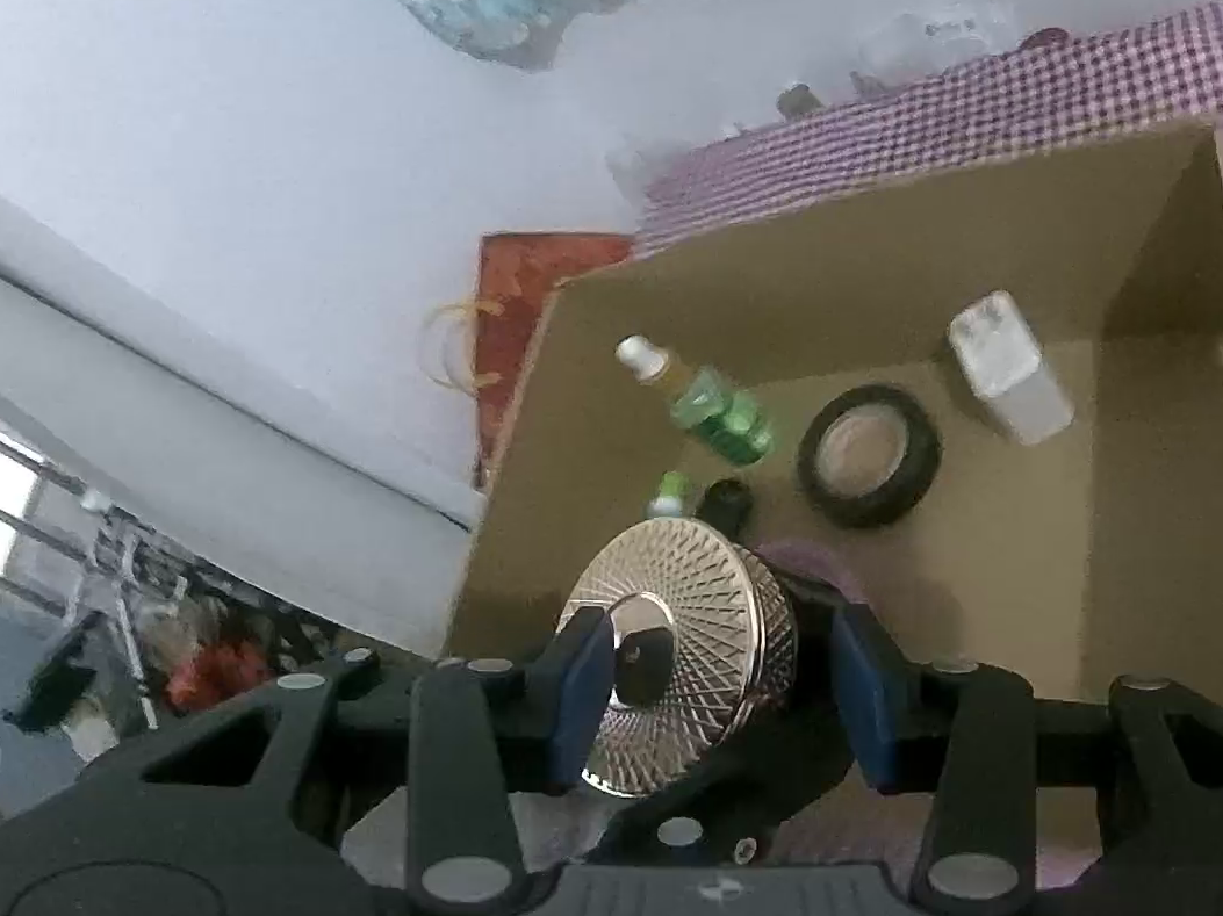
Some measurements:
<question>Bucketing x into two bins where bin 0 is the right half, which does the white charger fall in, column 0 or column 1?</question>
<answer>column 0</answer>
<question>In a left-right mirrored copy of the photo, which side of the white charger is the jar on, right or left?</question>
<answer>right</answer>
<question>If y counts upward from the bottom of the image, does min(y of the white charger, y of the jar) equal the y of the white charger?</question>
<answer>no</answer>
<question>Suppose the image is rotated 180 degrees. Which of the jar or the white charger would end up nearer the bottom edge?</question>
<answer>the white charger</answer>
